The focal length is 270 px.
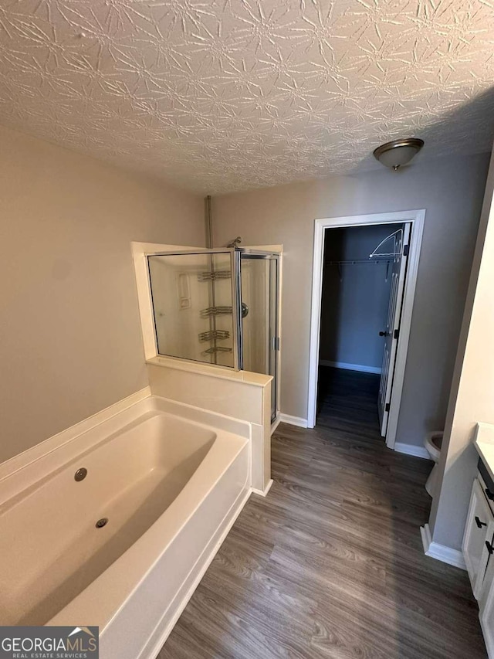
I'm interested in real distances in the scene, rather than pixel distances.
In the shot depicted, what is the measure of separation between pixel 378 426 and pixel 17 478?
2974 mm

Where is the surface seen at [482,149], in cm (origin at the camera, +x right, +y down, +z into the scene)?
(151, -116, 171)

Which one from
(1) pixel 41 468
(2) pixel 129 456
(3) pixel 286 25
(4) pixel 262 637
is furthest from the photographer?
(2) pixel 129 456

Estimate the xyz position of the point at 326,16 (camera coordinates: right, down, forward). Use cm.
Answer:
(23, -90, 76)

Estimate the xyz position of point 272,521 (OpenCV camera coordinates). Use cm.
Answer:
(18, 130, 180)

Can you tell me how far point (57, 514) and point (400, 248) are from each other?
122 inches

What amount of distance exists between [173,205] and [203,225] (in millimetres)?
464

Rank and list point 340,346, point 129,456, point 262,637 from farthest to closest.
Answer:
point 340,346 → point 129,456 → point 262,637

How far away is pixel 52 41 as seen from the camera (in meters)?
0.82

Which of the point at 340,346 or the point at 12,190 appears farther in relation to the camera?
the point at 340,346

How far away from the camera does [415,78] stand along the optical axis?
1.03 m

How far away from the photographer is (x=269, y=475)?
6.97 feet

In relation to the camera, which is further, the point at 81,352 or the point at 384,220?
the point at 384,220

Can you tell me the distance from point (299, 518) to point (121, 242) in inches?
90.8

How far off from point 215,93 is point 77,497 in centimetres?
232

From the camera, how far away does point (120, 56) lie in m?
0.88

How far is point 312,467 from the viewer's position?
2277 mm

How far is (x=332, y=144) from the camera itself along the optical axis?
5.17 ft

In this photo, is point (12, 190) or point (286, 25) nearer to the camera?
point (286, 25)

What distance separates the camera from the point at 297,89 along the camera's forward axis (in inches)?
42.1

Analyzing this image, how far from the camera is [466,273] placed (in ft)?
6.34

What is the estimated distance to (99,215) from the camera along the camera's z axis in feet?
5.75

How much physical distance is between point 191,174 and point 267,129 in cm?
85
